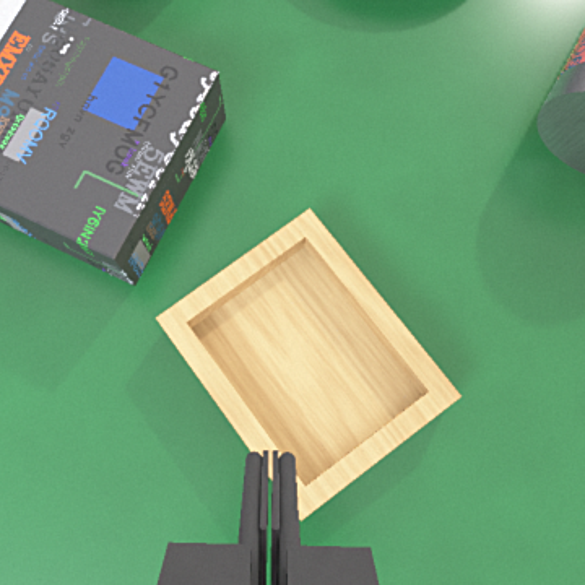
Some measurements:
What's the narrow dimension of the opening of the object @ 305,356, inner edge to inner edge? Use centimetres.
5.6cm
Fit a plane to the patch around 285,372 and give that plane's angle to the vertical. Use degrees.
90°
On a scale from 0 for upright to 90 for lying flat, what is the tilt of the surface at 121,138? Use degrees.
90°
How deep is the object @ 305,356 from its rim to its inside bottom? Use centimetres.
1.3cm
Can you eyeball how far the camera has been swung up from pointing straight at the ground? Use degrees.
14°
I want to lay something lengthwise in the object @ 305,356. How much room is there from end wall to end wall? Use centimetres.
7.4cm
